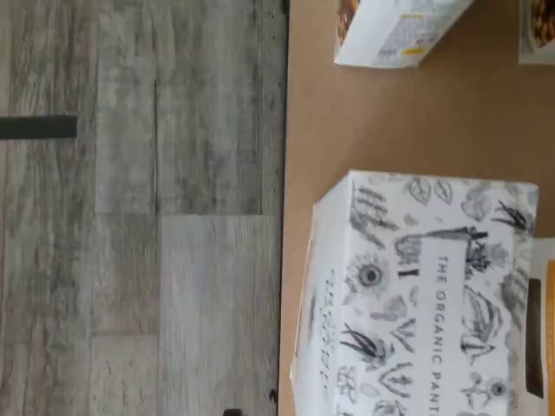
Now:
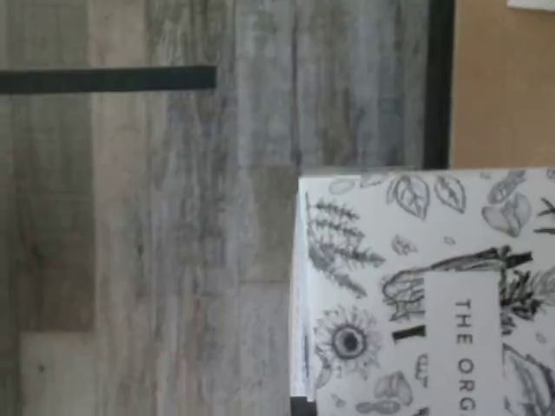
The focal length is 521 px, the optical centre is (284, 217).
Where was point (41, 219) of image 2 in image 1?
out of view
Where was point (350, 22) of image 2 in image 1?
[209, 78]
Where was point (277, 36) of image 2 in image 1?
[139, 89]
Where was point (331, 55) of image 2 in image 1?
[191, 107]
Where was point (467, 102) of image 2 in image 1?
[297, 150]
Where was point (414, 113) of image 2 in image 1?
[271, 164]
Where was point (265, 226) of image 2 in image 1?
[121, 274]
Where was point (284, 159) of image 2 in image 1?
[143, 206]
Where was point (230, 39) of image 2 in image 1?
[92, 91]
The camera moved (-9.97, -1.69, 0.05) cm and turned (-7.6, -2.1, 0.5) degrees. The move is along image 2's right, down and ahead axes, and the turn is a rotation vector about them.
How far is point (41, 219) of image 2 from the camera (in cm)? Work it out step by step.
In image 1: out of view, so can't triangulate
Depth ≈ 43.2 cm
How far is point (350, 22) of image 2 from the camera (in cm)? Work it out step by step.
In image 1: (209, 78)
Lens distortion: small
Without the rotation = (209, 78) rotated by (7.6, 2.1, -0.5) degrees = (224, 2)
Shift in x = 224 - 350 = -126 px
Pixels from centre = 224 - 284 = -60 px
Depth = (focal length · move right - pixels from centre · move ahead) / shift = (521 · (-9.97) - (-60) · 0.05) / (-126) = (-5194.37 - (-3)) / (-126) = -5191.37 / (-126) = 41.2 cm
